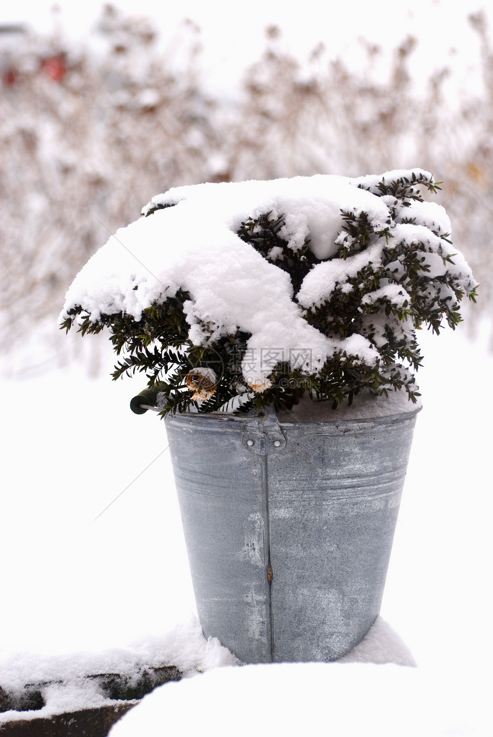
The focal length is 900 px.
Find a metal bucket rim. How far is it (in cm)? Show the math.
Position in the image: (293, 425)
Edge pixels: (165, 418), (415, 416)
Size in the image = sqrt((415 - 165)^2 + (418 - 416)^2) = 250 px
Physical size ≈ 28.3 cm
Distance = focal length * physical size / size in the image = 900 * 28.3 / 250 = 101.9 cm
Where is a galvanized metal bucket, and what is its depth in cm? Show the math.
Position in the image: (287, 527)
Edge pixels: (287, 659), (289, 423)
Size in the image = sqrt((289 - 287)^2 + (659 - 423)^2) = 236 px
Physical size ≈ 27.6 cm
Distance = focal length * physical size / size in the image = 900 * 27.6 / 236 = 105.3 cm
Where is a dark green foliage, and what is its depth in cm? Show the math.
Position in the image: (330, 317)
Edge pixels: (115, 373), (462, 276)
Size in the image = sqrt((462 - 115)^2 + (373 - 276)^2) = 360 px
Physical size ≈ 40.1 cm
Distance = focal length * physical size / size in the image = 900 * 40.1 / 360 = 100.2 cm
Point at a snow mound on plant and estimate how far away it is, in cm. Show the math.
Position in the image: (237, 266)
Edge pixels: (72, 284), (438, 240)
Size in the image = sqrt((438 - 72)^2 + (284 - 240)^2) = 369 px
Physical size ≈ 40.4 cm
Distance = focal length * physical size / size in the image = 900 * 40.4 / 369 = 98.5 cm
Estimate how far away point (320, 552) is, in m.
1.043
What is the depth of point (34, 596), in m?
1.302
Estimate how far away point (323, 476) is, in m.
1.022
